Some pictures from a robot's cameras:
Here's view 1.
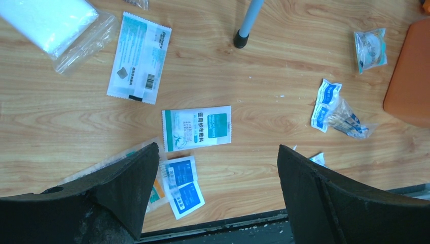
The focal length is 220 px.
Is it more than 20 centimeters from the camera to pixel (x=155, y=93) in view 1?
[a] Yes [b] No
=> a
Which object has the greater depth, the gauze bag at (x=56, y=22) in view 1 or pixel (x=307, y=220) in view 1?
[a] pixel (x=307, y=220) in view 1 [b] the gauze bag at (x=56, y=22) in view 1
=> b
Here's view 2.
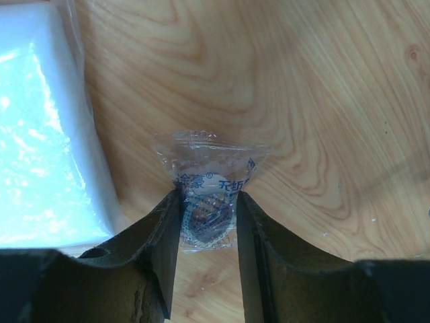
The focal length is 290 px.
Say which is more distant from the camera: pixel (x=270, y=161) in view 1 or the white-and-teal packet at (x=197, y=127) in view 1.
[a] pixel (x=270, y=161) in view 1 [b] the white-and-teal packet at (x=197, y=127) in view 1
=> a
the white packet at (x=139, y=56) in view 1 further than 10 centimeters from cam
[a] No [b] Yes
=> b
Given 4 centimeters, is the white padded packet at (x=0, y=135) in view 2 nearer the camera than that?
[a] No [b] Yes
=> a
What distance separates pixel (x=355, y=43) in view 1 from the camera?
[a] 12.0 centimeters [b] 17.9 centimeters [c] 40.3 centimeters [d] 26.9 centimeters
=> c
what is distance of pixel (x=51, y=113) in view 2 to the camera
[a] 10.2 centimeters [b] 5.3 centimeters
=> a
